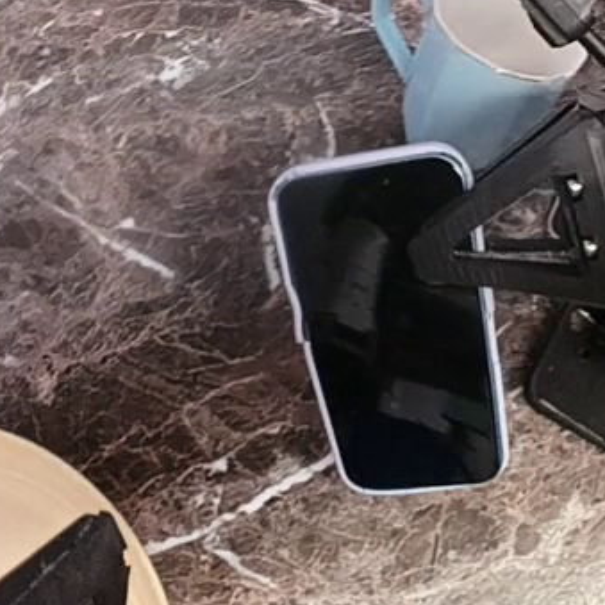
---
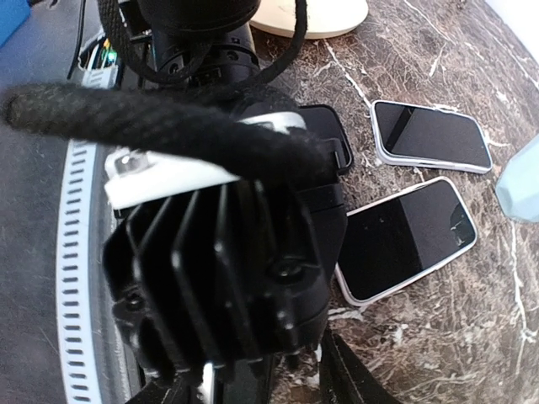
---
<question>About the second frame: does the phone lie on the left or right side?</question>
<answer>right</answer>
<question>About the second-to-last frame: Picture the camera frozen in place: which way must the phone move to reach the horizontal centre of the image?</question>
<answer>left</answer>
